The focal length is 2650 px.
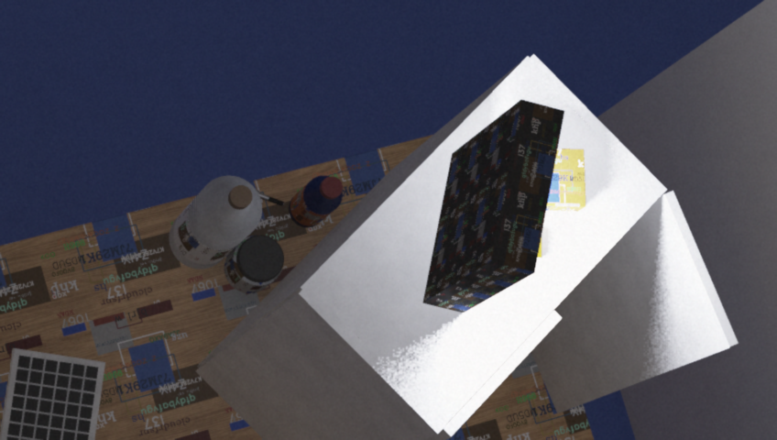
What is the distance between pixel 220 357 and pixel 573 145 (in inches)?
25.34

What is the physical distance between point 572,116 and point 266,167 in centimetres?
131.7

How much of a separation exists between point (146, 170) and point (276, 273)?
76.9cm

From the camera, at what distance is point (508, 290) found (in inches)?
124.13

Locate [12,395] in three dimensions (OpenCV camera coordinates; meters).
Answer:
(-0.520, 0.242, 3.654)

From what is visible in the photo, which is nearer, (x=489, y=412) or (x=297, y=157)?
(x=489, y=412)

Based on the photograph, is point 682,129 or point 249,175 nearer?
point 682,129

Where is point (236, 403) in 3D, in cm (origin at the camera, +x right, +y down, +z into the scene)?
(-21.2, 25.7, 370.2)

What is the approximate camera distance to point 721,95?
3854 millimetres

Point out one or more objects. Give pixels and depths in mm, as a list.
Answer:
- jar [254,264]: 3690 mm

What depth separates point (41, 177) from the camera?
14.308 ft

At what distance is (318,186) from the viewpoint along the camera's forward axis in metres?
3.69

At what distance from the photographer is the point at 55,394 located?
3666 mm

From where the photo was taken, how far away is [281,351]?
3.33 metres

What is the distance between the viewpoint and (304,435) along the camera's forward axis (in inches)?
140.13

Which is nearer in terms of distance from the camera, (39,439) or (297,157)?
(39,439)

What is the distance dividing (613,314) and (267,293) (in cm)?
54.4

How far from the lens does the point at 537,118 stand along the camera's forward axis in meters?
2.90
